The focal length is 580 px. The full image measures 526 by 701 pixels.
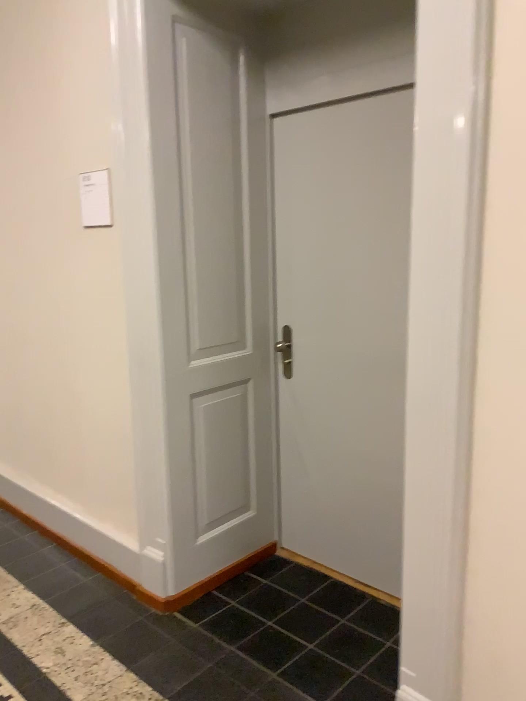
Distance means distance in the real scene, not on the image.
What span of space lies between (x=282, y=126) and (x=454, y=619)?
1914 mm

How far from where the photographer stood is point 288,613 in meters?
2.28

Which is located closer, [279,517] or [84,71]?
[84,71]

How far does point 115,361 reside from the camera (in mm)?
2398

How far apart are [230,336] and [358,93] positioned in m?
1.07

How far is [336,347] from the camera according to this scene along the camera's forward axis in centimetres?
242

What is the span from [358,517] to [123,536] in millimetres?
1029

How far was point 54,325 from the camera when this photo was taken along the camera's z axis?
2725 millimetres

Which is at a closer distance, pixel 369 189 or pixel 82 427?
pixel 369 189

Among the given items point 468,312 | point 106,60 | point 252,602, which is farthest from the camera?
point 252,602

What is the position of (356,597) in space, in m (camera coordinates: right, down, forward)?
(0.39, 1.04, 2.38)

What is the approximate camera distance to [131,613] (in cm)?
229

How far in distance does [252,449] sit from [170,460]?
17.9 inches

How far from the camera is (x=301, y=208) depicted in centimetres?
244

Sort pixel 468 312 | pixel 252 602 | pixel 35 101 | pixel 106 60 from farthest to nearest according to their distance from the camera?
pixel 35 101, pixel 252 602, pixel 106 60, pixel 468 312

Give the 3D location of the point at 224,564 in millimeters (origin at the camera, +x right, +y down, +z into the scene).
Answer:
(-165, 981, 2574)

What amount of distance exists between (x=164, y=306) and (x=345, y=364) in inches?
30.8

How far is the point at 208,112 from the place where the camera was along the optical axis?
2250 mm

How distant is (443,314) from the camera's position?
135cm

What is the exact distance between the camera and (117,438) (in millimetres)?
2463

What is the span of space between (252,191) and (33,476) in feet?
6.35

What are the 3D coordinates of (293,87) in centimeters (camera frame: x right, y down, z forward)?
(13, -103, 235)

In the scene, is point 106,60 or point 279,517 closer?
point 106,60
